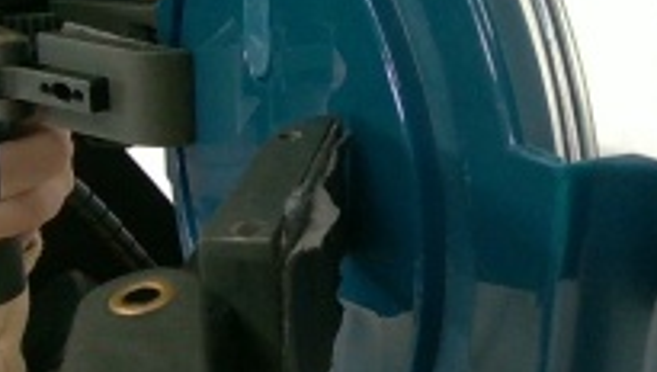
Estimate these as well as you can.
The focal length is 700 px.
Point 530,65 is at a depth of 68 millimetres.
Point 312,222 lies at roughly 76 millimetres from the camera.
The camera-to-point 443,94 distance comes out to 75 millimetres.
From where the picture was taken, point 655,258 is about 69 millimetres away.
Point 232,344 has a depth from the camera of 67 millimetres.
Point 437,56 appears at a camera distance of 75 millimetres.
